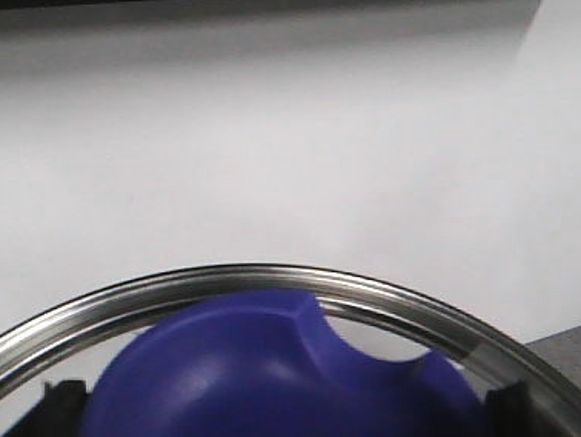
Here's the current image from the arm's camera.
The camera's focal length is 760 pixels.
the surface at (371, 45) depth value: 42.3 cm
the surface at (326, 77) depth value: 41.8 cm
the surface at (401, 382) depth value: 12.0 cm
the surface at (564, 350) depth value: 58.9 cm
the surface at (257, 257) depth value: 44.5 cm
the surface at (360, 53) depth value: 42.2 cm
